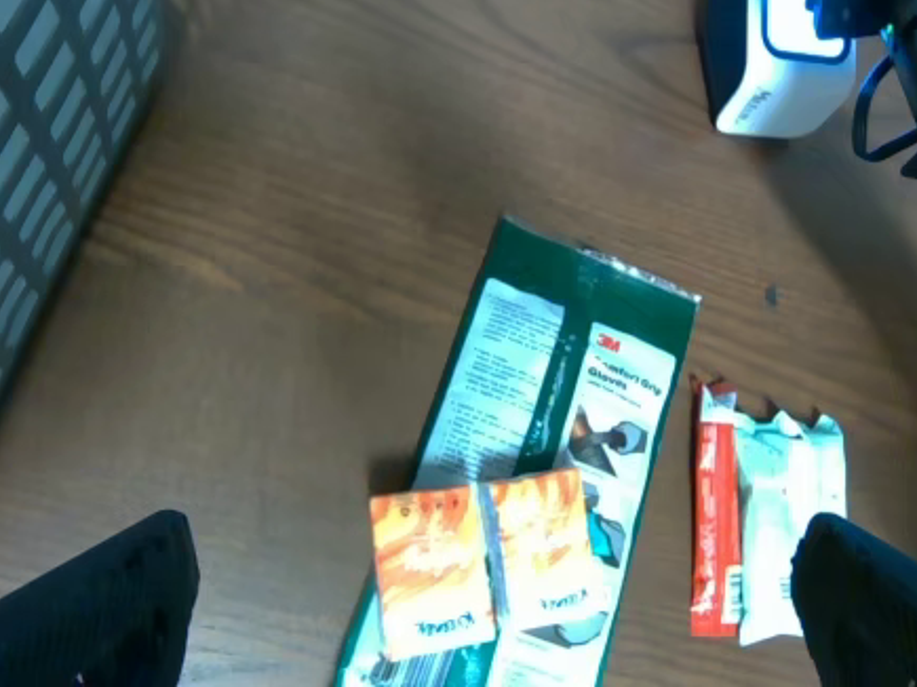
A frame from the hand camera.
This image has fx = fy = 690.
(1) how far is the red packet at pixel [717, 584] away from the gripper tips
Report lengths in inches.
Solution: 13.8 inches, roughly.
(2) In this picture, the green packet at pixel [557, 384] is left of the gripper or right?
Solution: Pretty sure it's right.
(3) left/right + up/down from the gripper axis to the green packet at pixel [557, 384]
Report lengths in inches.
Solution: It's 1.5 inches right and 5.8 inches down.
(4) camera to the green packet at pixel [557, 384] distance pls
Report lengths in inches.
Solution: That's 16.0 inches.
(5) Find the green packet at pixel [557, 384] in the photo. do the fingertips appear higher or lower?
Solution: In the photo, the fingertips appear lower than the green packet at pixel [557, 384].
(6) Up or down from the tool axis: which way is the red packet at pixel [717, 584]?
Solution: Move the gripper down.
